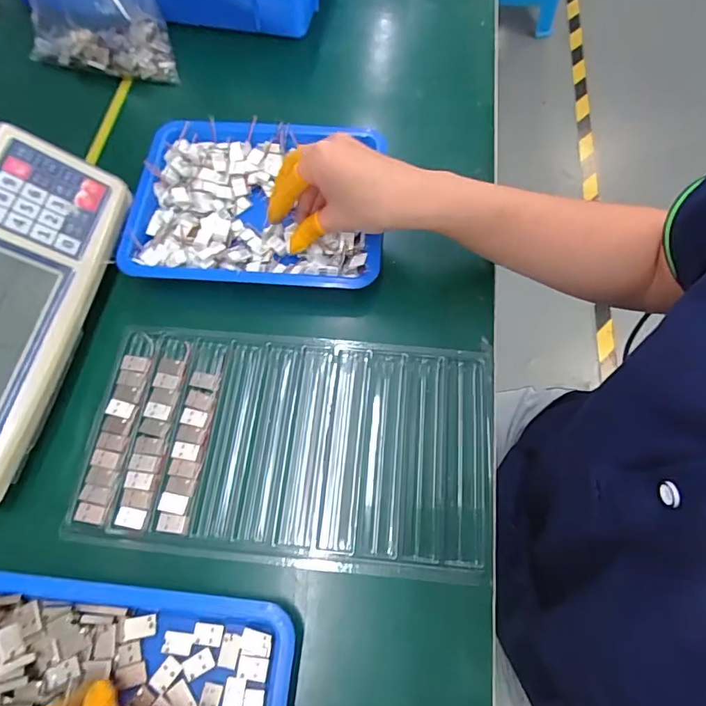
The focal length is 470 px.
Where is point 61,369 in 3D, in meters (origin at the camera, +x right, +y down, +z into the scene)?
(-0.217, 0.012, 0.353)

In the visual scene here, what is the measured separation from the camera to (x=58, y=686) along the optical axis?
0.277 m

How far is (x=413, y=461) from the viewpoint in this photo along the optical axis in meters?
0.347

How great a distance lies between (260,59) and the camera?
57.0cm

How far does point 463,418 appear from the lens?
358 millimetres

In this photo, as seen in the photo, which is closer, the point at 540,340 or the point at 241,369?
the point at 241,369

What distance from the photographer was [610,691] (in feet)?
0.738

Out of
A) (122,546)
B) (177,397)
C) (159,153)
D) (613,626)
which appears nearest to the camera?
(613,626)

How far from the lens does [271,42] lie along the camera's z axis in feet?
1.796

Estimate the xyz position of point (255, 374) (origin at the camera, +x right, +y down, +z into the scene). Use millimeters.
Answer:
(-76, 17, 371)

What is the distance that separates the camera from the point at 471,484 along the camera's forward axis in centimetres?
34.2

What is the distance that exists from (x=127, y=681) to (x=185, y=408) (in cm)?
17.2

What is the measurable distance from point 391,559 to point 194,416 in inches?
6.86

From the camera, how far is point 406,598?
12.29 inches

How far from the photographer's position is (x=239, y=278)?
38.2 cm

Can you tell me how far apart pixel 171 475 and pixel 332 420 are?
121 millimetres

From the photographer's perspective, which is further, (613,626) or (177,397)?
(177,397)

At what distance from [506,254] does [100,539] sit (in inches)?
14.11

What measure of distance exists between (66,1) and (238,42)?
0.581 ft

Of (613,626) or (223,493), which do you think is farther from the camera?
(223,493)

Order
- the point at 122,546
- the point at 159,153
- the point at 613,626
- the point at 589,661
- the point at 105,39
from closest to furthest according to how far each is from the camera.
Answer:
1. the point at 613,626
2. the point at 589,661
3. the point at 122,546
4. the point at 159,153
5. the point at 105,39

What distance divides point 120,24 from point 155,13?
40 millimetres

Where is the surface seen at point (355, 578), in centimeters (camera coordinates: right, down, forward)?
(0.2, 15.0, 31.4)
